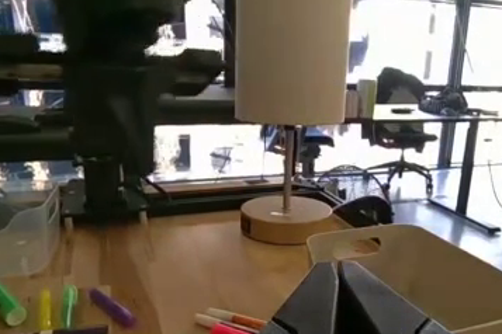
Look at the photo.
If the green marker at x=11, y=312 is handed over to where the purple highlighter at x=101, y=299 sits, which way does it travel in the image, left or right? right
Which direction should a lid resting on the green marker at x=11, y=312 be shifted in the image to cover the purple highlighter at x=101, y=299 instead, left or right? right
